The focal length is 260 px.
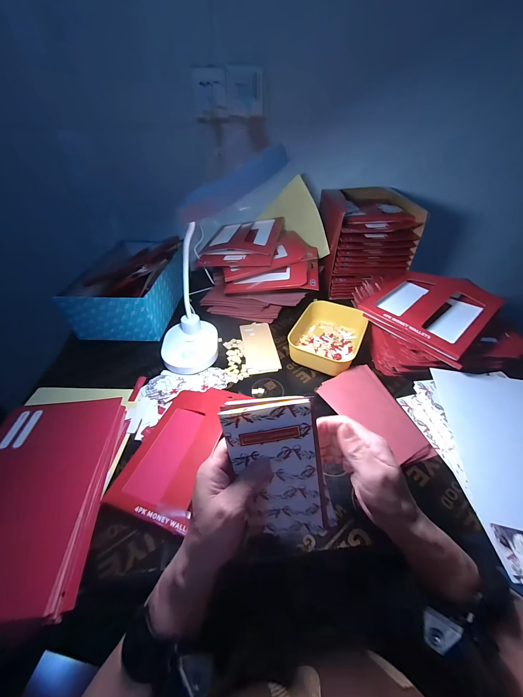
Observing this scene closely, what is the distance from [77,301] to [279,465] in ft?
1.80

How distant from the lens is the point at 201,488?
0.25 metres

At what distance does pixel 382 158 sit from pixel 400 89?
0.16m

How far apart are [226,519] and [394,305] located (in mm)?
513

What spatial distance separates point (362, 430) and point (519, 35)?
0.88 metres

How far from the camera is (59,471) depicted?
0.44m

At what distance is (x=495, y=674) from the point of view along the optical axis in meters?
0.23

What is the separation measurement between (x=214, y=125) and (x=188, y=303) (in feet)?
1.56

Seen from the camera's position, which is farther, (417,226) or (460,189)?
(460,189)

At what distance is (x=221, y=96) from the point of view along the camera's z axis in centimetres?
63.9

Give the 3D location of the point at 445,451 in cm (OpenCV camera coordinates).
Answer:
(29.2, 16.3, 41.7)

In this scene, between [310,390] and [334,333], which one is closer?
[310,390]

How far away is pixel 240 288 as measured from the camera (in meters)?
0.69

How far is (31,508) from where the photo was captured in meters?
0.41

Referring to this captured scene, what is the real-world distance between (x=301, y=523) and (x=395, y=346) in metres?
0.37

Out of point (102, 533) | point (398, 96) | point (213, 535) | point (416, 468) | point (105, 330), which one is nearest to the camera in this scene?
point (213, 535)

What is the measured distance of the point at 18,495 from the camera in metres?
0.39

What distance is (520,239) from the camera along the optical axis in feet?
2.38

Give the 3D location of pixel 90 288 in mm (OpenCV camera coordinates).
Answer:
(-448, -157, 689)

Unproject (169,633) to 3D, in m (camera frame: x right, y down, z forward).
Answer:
(-0.080, 0.249, 0.229)

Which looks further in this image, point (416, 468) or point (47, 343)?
point (47, 343)

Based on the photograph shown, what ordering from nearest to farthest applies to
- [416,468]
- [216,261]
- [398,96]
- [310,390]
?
[416,468] < [310,390] < [216,261] < [398,96]

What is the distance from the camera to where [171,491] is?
0.36 meters
